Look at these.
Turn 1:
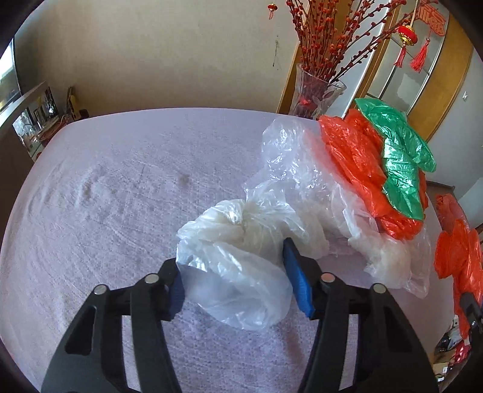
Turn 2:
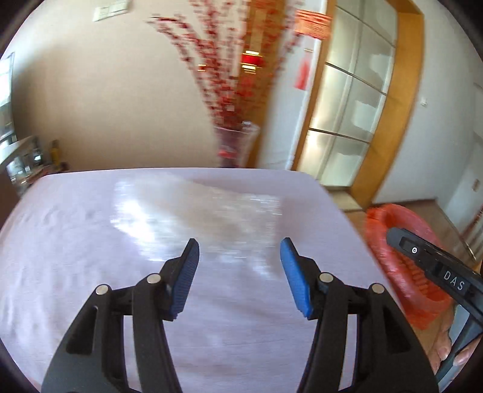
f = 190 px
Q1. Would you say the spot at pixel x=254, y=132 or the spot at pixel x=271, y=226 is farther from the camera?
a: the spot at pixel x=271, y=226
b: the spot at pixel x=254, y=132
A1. b

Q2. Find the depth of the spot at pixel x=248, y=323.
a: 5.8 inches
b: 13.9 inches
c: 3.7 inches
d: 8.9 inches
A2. a

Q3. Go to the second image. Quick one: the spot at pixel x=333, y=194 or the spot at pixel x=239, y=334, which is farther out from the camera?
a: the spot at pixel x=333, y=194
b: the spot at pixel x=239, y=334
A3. a

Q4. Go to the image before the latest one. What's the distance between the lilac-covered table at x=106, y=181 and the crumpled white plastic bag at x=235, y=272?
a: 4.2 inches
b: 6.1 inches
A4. b

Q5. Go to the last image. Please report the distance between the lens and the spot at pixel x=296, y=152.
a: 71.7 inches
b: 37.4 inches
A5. b

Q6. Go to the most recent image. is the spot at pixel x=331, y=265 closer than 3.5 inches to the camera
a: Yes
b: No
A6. b

